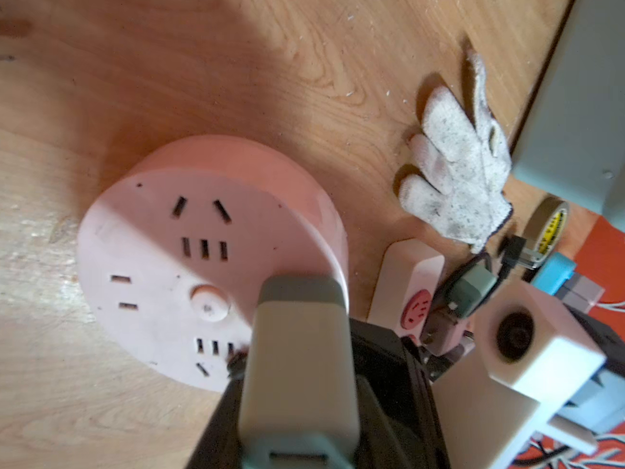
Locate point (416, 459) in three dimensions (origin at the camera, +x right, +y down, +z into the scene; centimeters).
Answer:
(4.6, 9.3, 15.4)

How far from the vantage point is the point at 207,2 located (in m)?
0.123

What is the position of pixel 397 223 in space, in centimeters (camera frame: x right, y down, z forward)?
(6.9, -0.9, 27.1)

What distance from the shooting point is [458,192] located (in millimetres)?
284

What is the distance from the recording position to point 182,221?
0.106m

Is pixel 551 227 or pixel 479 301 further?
pixel 551 227

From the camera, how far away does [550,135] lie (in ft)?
1.023

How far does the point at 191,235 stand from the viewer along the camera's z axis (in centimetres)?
10.9

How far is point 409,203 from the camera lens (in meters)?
0.254

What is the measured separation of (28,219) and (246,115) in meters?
0.099

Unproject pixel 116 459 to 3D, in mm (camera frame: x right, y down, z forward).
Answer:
(-118, 125, 193)

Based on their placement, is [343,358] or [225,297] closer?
[343,358]

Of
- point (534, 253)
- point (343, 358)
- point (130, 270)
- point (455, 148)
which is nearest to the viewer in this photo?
point (343, 358)

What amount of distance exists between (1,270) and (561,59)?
43.0cm

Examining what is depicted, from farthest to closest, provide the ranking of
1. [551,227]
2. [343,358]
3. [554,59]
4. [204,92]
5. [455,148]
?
[551,227]
[554,59]
[455,148]
[204,92]
[343,358]

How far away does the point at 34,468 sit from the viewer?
0.537ft

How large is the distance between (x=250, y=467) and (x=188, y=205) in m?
0.070

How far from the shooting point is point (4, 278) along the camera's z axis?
121 mm

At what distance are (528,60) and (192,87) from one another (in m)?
0.301

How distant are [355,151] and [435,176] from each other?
0.248 feet

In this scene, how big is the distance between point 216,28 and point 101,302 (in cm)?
11.3

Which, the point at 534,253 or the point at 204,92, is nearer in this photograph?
the point at 204,92

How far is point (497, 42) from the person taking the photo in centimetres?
25.2
